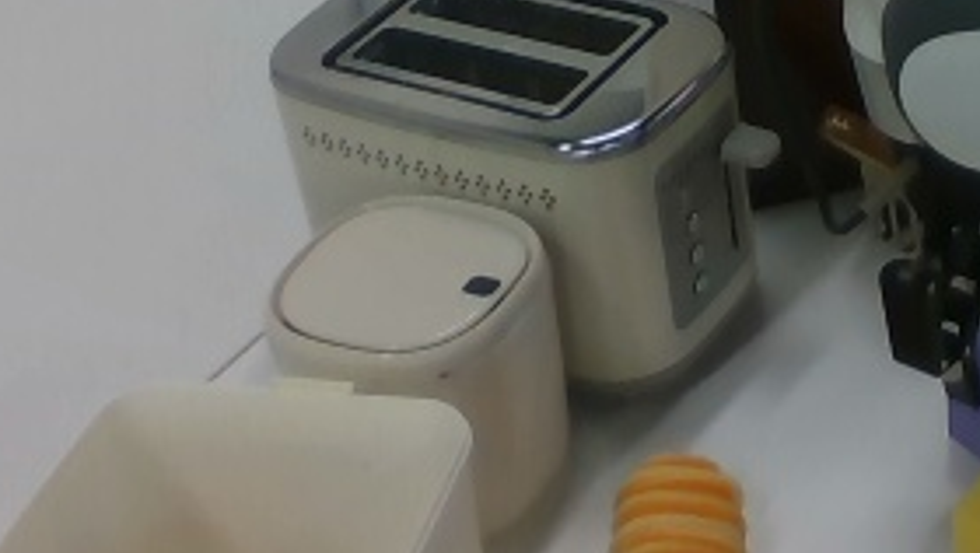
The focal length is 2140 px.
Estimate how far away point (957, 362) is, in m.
1.046
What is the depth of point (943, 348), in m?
1.030
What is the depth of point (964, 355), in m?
1.045
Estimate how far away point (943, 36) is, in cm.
81.1
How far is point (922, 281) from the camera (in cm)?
100.6
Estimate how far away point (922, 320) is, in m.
1.014
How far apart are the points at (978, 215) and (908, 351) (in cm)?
8.3
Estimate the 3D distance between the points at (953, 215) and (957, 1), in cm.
22.1
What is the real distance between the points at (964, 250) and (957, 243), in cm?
0.7
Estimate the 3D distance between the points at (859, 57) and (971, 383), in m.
0.197
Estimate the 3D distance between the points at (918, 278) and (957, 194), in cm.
4.5
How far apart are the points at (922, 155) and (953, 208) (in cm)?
2.9
